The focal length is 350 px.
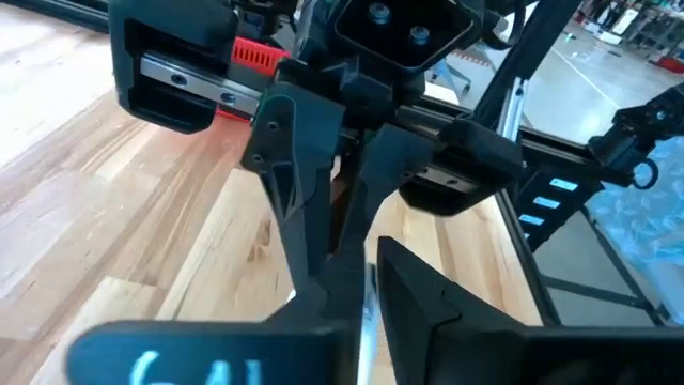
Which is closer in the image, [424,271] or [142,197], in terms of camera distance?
[424,271]

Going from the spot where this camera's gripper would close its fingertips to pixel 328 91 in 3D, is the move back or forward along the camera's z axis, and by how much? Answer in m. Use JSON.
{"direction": "forward", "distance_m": 0.042}

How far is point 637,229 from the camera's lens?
1974mm

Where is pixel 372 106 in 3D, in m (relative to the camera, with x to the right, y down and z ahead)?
(0.013, -0.041, 0.158)

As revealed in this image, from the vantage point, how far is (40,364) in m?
0.193

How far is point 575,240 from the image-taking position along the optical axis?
199.7 cm

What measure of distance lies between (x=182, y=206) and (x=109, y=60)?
271 millimetres

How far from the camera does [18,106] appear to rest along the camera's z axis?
1.083 feet

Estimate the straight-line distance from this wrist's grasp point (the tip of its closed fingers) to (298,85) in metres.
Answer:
0.080

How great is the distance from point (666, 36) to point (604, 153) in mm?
3697

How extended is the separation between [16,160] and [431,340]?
14.54 inches

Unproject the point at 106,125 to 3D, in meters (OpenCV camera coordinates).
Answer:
(-0.240, -0.071, 0.346)

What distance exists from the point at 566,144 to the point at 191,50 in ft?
2.071

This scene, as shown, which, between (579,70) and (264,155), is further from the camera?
(579,70)

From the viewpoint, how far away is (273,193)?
0.160m

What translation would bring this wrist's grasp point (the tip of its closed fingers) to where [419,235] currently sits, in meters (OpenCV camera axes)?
(0.067, 0.022, 0.249)

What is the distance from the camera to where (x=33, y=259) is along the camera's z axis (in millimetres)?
233

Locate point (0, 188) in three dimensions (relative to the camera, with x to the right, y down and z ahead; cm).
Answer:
(-26.4, -0.6, 26.3)

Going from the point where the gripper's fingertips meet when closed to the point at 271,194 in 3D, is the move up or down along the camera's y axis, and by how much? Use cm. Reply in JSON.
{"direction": "up", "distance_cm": 2.0}

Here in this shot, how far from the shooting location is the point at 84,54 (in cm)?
42.6

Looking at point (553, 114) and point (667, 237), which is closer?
point (667, 237)

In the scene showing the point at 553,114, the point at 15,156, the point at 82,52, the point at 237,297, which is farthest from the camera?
the point at 553,114

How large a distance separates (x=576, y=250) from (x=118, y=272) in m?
2.232

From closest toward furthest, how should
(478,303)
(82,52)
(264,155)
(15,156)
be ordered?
(478,303), (264,155), (15,156), (82,52)

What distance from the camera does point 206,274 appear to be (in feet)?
0.855

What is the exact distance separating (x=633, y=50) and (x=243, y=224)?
14.048 ft

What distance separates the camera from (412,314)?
0.072m
